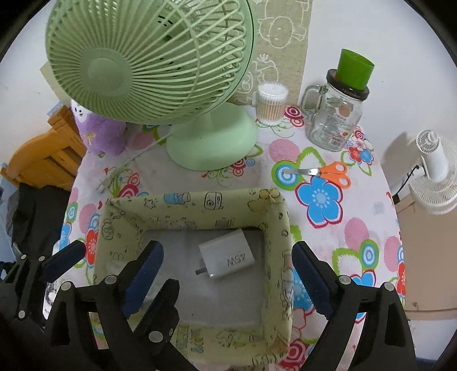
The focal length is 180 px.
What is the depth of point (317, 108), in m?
0.236
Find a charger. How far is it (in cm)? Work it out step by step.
Position in the image: (226, 254)
Opposite edges: (214, 238), (228, 274)
Size in pixels = √((228 - 214)² + (274 - 238)²) = 39 px
True size ≈ 4.5 cm
Distance from the camera = focal length · true size / size in pixels = 180 · 4.5 / 39 = 20.8 cm
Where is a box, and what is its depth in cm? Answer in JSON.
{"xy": [278, 228], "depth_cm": 14.7}
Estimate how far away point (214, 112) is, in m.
0.313
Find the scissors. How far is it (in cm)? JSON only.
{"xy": [328, 172], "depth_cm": 26.7}
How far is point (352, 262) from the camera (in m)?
0.201
